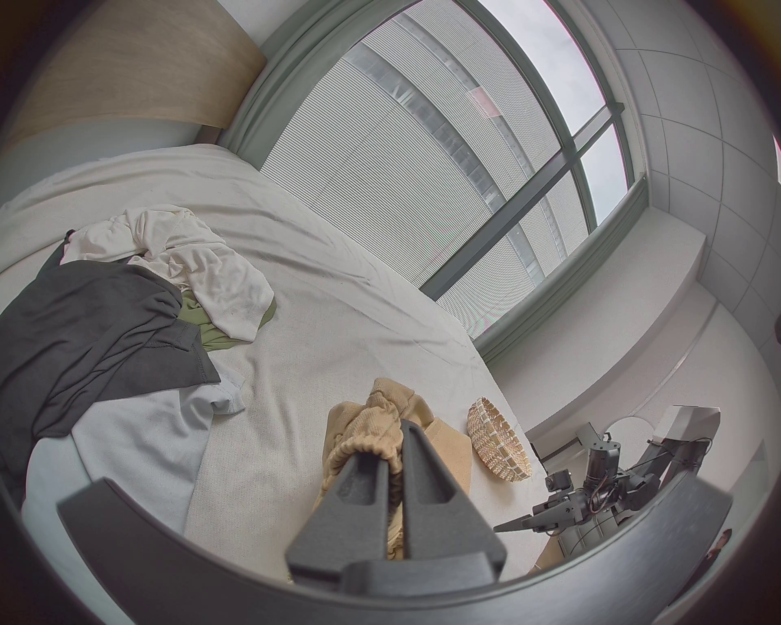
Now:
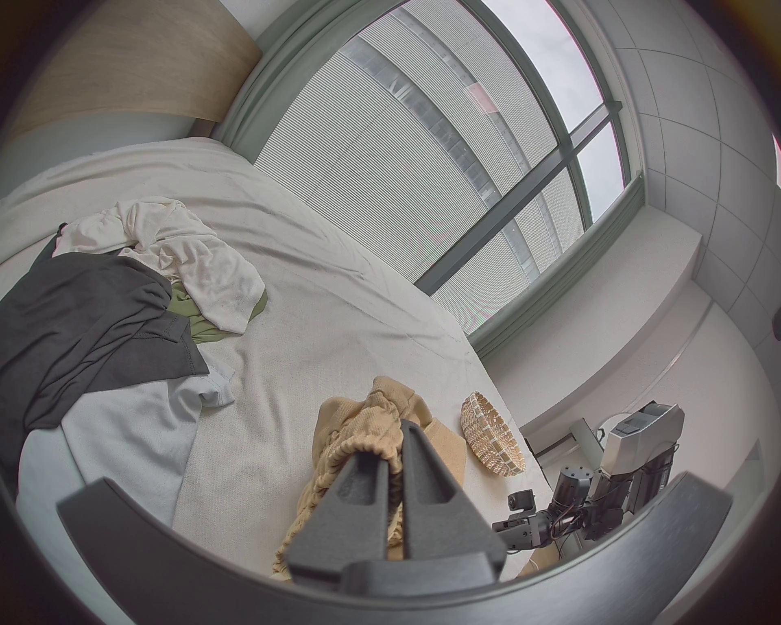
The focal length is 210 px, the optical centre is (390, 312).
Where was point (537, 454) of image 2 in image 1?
[543, 459]
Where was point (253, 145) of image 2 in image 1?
[259, 152]
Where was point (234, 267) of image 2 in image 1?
[244, 275]
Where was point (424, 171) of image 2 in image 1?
[428, 177]
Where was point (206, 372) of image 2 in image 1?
[218, 381]
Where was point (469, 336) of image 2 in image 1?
[474, 341]
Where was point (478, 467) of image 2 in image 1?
[485, 473]
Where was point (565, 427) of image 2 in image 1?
[571, 431]
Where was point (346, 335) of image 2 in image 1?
[354, 342]
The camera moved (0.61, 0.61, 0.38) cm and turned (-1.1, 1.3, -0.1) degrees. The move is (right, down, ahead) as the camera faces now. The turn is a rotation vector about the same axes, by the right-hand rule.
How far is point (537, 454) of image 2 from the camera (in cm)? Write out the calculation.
Match in image 1: (543, 459)
Lens distortion: too large to triangulate
Depth by eye ≈ 159.6 cm
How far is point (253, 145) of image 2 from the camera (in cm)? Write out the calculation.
Match in image 1: (259, 152)
Lens distortion: too large to triangulate
Depth by eye ≈ 72.5 cm
